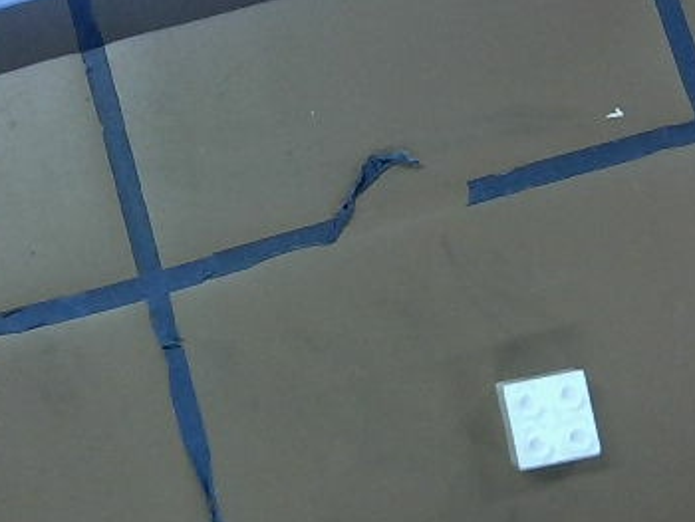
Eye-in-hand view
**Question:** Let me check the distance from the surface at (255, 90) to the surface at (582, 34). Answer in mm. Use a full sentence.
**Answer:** The Euclidean distance from the surface at (255, 90) to the surface at (582, 34) measures 138 mm.

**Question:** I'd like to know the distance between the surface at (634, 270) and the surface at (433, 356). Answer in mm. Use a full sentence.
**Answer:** The segment joining the surface at (634, 270) and the surface at (433, 356) has a length of 88 mm.

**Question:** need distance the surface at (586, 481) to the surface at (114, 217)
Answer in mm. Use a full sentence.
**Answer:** The surface at (586, 481) and the surface at (114, 217) are 218 mm apart.

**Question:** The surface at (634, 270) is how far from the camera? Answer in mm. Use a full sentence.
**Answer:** In camera coordinates, the surface at (634, 270) has a depth of 376 mm.

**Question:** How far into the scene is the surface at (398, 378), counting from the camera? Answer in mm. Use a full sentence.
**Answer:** The surface at (398, 378) is at a depth of 373 mm.

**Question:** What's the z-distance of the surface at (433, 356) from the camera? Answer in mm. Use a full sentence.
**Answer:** The distance between the lens and the surface at (433, 356) is 373 mm.

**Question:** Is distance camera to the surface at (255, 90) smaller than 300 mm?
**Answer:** nope

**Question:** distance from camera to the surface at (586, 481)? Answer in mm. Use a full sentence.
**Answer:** From where the picture was taken, the surface at (586, 481) is about 369 mm away.

